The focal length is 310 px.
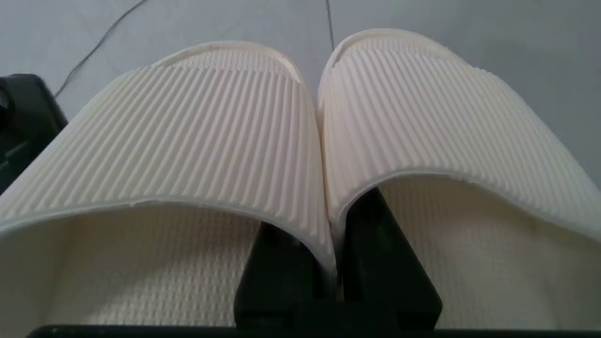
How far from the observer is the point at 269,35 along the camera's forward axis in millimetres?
813

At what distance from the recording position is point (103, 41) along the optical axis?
97.3 cm

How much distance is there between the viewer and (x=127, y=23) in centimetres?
96.0

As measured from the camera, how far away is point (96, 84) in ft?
3.098

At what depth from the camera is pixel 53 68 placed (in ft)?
3.376

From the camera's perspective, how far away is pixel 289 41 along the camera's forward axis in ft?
2.593
